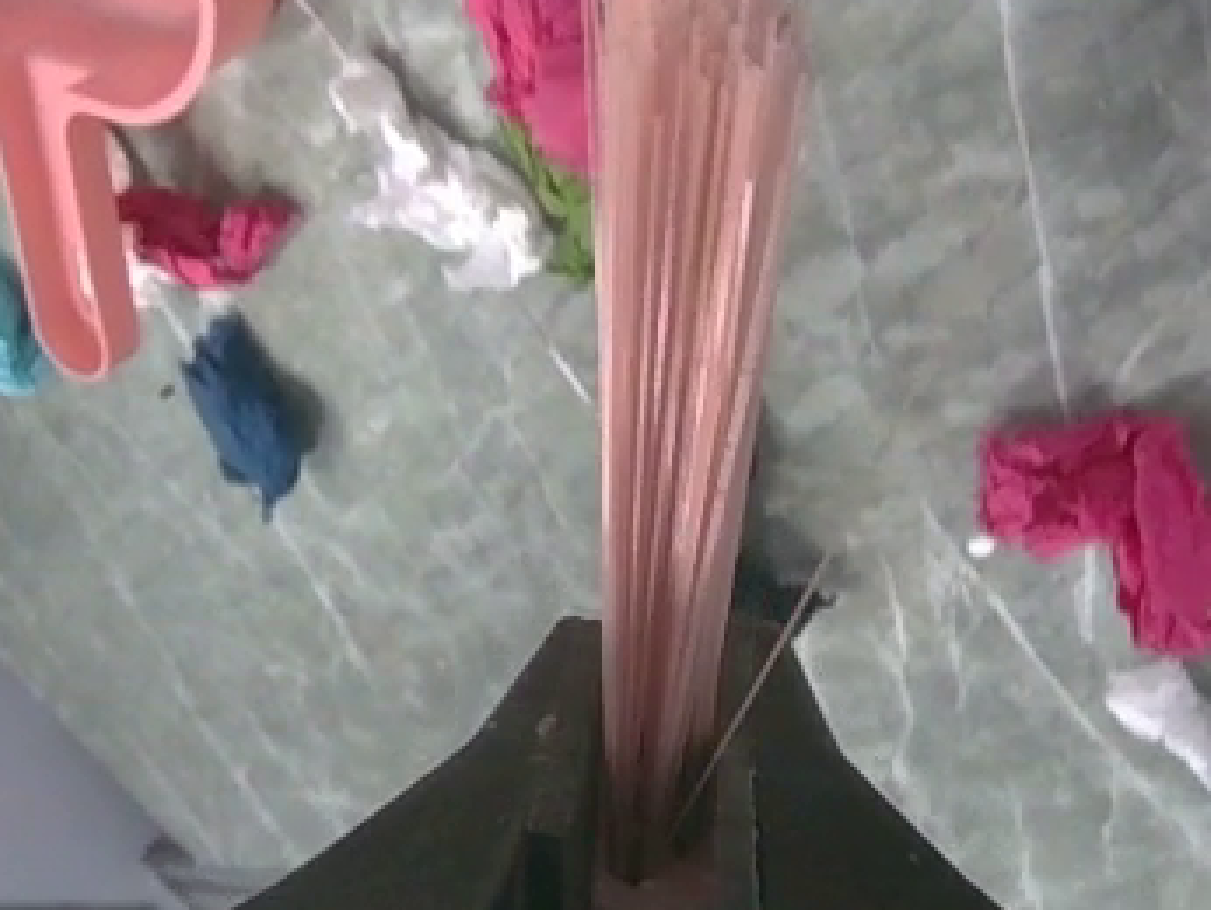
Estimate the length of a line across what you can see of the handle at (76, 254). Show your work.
True size ≈ 7.7 cm
Edge pixels: (39, 86), (102, 373)
Size in pixels = sqrt((102 - 39)^2 + (373 - 86)^2) = 294 px
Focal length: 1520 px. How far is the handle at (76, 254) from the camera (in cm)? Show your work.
Depth = focal length * true size / size in pixels = 1520 * 7.7 / 294 = 39.8 cm
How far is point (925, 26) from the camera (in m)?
0.27
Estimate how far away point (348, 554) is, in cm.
49.5
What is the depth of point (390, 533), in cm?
47.4
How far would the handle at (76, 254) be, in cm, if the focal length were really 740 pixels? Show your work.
Depth = focal length * true size / size in pixels = 740 * 7.7 / 294 = 19.4 cm
